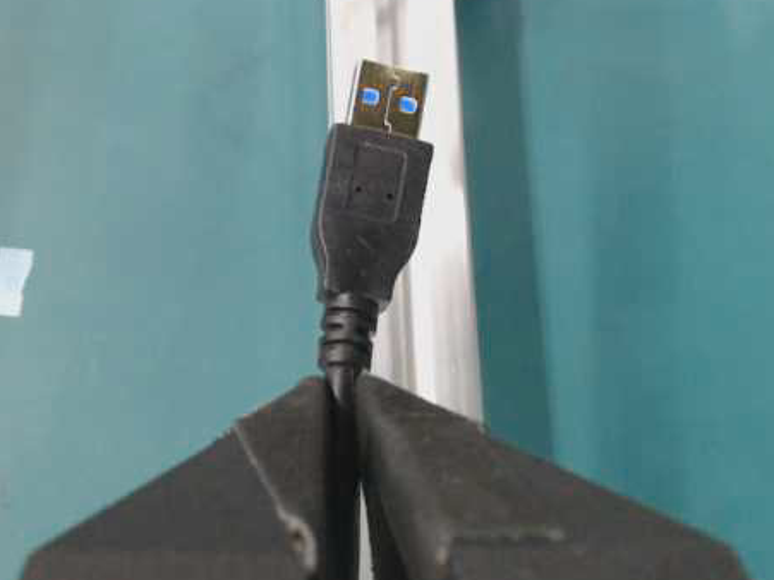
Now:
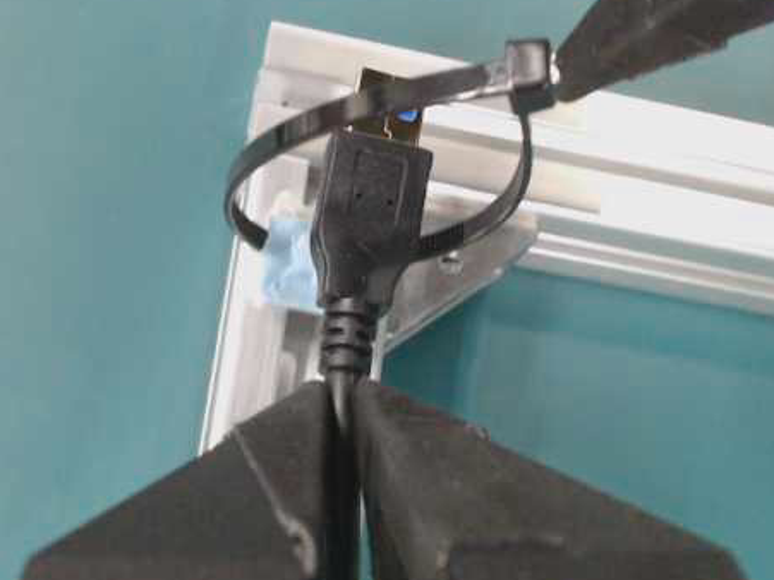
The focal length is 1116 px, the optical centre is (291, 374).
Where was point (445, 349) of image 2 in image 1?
out of view
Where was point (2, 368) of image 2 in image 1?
[173, 64]
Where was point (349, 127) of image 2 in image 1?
moved
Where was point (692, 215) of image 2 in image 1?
out of view
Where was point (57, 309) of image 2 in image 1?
[204, 18]
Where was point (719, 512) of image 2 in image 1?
[750, 67]
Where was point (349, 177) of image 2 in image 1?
moved
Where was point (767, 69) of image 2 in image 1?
out of view
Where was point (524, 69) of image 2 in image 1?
out of view
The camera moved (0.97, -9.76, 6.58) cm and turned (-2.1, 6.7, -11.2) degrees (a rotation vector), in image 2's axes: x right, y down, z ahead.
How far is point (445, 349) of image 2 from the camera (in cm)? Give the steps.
Same point in image 1: out of view, so can't triangulate
Depth ≈ 23.2 cm
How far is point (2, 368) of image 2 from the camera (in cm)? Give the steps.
Same point in image 1: (173, 64)
Lens distortion: small
Without the rotation = (173, 64) rotated by (2.1, -6.7, 11.2) degrees = (106, -16)
Shift in y = -16 − 368 = -384 px
Pixels from centre = -16 − 374 = -390 px
Depth = (focal length × move down − pixels from centre × move ahead) / shift = (1116 × (-9.76) − (-390) × 6.58) / (-384) = (-10892.16 − (-2566.2)) / (-384) = -8325.96 / (-384) = 21.7 cm
